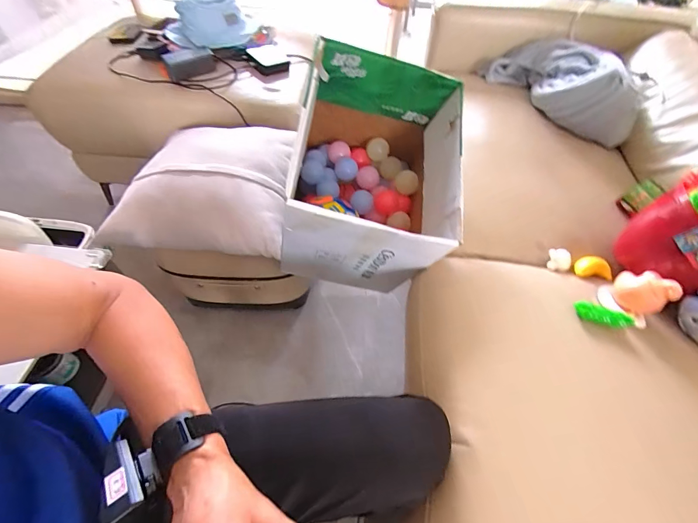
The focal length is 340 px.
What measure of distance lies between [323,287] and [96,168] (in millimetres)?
880

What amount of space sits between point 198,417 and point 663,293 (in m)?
0.656

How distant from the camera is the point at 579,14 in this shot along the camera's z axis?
3.455ft

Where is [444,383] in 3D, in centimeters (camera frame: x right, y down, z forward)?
(14.1, 18.1, 50.3)

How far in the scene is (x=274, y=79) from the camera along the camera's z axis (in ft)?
3.355

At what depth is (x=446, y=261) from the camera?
0.617 meters

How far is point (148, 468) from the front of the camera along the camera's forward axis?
0.916ft

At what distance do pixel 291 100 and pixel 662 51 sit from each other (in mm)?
1046

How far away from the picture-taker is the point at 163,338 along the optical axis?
0.352 metres

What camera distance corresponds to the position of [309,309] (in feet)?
3.258

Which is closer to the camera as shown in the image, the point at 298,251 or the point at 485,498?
the point at 485,498

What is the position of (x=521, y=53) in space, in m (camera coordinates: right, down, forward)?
(0.519, -0.628, 1.021)

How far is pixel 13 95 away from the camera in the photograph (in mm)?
1567

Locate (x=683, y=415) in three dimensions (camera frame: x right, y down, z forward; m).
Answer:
(0.457, 0.211, 0.464)

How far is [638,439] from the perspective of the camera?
44.7 centimetres

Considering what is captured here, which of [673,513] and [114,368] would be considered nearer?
[114,368]

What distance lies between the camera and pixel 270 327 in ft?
3.250

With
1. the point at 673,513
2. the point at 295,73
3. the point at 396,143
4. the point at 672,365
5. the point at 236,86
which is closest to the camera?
the point at 673,513

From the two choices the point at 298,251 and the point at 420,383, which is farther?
the point at 298,251

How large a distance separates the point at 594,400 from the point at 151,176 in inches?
35.67

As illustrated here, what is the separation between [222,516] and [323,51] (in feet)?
2.193

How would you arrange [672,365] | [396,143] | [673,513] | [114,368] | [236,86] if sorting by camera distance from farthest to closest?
[236,86]
[396,143]
[672,365]
[673,513]
[114,368]

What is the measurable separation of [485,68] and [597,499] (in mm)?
1123
